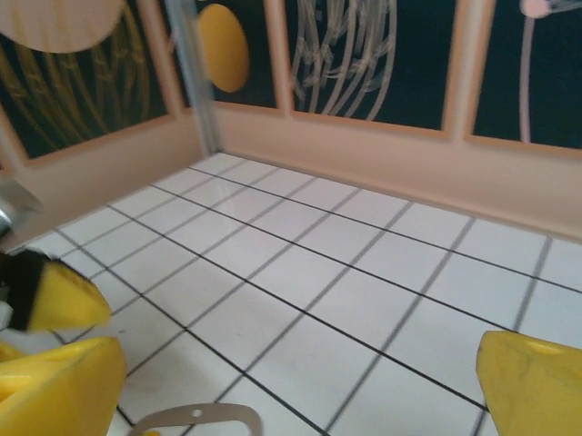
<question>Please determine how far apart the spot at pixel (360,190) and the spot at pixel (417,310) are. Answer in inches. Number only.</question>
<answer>11.6</answer>
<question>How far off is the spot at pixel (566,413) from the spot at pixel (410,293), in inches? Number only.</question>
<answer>15.1</answer>
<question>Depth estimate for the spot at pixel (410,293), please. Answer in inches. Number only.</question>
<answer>17.0</answer>
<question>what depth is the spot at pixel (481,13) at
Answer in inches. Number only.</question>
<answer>18.3</answer>
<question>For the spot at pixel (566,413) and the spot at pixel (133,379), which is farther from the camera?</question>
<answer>spot at pixel (133,379)</answer>
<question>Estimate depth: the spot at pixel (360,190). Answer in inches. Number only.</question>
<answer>25.9</answer>
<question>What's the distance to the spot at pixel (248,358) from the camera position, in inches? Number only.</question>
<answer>14.9</answer>
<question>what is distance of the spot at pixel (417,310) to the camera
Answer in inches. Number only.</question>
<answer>16.1</answer>
